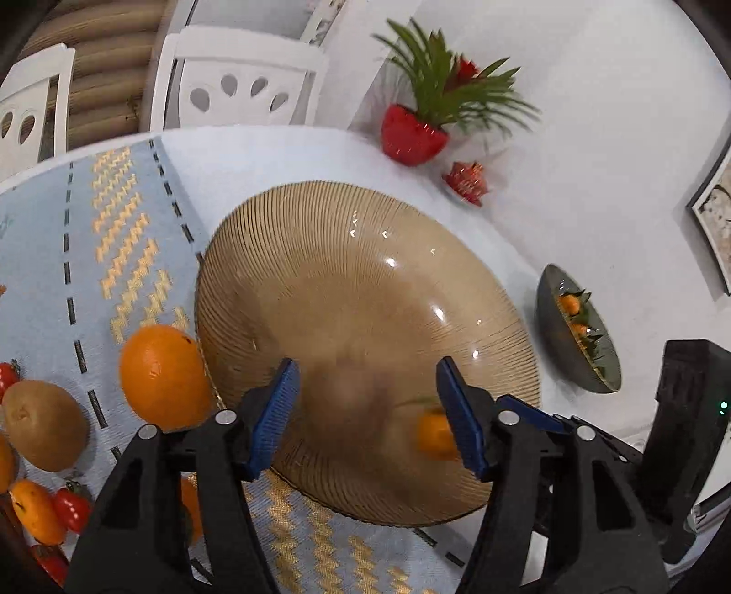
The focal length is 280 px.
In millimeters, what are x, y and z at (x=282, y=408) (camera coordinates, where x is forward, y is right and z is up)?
(92, -30, -41)

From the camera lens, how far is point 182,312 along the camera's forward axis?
0.579 ft

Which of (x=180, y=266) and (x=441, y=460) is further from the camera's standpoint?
(x=180, y=266)

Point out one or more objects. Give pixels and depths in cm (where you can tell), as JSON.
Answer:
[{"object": "amber glass bowl", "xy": [366, 256]}, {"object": "blurred mandarin", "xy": [434, 434], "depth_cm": 16.3}]

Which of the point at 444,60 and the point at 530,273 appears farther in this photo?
the point at 530,273

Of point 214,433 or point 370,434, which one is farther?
point 370,434

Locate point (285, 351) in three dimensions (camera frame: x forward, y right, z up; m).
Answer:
(0.183, -0.054, -0.039)

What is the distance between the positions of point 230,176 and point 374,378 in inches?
11.05

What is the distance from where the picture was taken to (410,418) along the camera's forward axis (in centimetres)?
19.5

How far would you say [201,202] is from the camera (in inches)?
9.75

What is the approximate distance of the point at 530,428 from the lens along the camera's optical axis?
0.220 ft

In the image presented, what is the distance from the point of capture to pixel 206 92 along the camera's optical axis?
1.153 feet

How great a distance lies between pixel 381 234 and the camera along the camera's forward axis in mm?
271

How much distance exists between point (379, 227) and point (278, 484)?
0.233 meters

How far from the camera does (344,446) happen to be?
16.2 centimetres

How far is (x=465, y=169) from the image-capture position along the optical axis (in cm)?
53.8

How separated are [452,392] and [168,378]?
0.411ft

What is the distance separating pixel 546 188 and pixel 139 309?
0.725 meters
